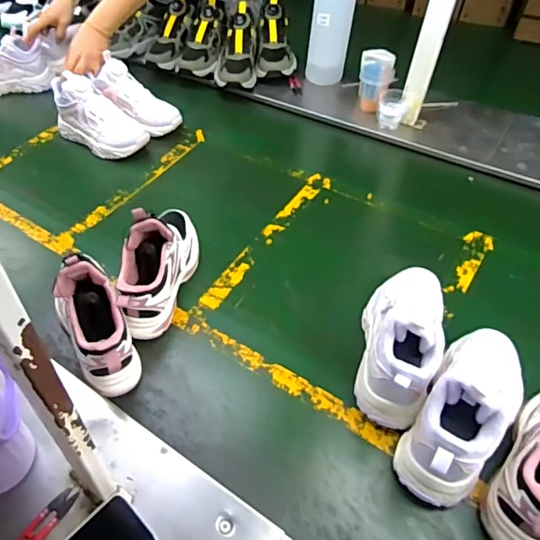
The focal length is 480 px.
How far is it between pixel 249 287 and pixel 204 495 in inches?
13.46

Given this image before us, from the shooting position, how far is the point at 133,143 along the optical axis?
3.398 feet

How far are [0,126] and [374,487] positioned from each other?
1.336 metres

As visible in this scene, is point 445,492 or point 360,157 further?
point 360,157

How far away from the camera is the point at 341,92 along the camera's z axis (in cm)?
127.5

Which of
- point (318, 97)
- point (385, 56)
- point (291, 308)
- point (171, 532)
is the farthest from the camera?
point (318, 97)

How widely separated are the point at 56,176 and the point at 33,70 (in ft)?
1.348

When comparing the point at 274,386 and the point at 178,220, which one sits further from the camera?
the point at 178,220

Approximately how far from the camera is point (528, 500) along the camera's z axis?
52.2 cm

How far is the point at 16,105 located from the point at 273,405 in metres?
1.187

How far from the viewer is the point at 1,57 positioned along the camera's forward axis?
118.1cm

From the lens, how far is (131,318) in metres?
0.676

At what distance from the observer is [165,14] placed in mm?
1277

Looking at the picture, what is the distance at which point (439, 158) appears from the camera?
3.639 ft

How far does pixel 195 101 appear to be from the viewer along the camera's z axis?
1.262 metres

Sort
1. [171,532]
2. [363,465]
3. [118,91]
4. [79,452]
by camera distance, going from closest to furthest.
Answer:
1. [79,452]
2. [171,532]
3. [363,465]
4. [118,91]

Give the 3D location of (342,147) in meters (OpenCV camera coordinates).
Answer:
(0.184, -0.325, 1.310)

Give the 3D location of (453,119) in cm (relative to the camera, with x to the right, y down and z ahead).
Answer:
(41.0, -34.3, 116.4)

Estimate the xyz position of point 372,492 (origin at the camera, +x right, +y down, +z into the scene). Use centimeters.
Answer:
(11.8, 26.5, 59.5)

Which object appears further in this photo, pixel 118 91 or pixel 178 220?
pixel 118 91

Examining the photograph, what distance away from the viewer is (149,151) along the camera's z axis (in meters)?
1.090

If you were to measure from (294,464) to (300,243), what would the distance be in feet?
1.309

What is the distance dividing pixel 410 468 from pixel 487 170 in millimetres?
696
